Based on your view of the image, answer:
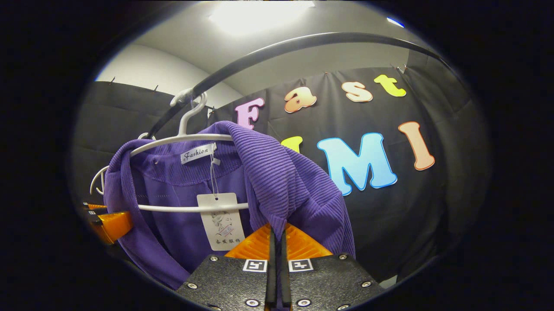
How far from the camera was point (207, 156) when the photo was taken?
14.8cm

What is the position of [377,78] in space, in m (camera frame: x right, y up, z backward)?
(0.696, 0.636, -0.618)

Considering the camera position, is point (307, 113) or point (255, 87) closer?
point (307, 113)

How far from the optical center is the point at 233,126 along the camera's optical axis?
5.37 inches

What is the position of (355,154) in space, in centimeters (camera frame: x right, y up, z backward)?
(35.2, 2.0, -56.3)

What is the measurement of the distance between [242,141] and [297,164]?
0.07m

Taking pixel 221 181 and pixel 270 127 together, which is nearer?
pixel 221 181

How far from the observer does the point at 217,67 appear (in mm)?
1747

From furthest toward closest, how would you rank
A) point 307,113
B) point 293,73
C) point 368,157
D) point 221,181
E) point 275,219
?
point 293,73 > point 307,113 > point 368,157 > point 221,181 > point 275,219

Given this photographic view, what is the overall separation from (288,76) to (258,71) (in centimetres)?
54.2

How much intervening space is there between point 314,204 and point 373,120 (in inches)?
27.53

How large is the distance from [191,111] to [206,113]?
50.09 inches

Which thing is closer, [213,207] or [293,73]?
[213,207]

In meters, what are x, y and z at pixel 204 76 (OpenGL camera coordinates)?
(-1.321, 1.700, -1.828)

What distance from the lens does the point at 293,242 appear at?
9.5cm

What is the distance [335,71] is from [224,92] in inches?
80.99

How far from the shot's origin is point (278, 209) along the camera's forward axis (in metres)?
0.11

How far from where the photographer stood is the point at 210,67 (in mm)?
1725

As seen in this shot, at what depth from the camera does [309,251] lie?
79mm

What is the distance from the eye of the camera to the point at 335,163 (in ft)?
1.94

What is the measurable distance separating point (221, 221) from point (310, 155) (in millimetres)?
595

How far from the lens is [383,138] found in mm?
520

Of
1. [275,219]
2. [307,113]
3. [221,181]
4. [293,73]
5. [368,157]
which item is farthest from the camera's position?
[293,73]
